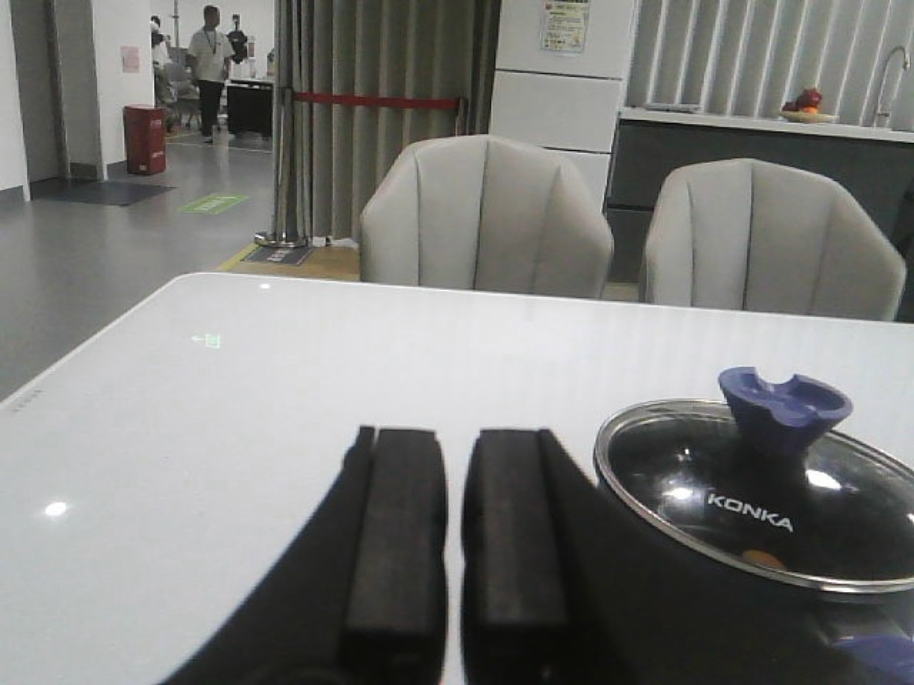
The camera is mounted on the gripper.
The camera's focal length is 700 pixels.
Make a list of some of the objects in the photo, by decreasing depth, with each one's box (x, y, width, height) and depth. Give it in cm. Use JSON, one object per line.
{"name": "beige chair", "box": [360, 136, 253, 162], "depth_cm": 140.7}
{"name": "beige chair", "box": [640, 158, 265, 162], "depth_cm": 139.3}

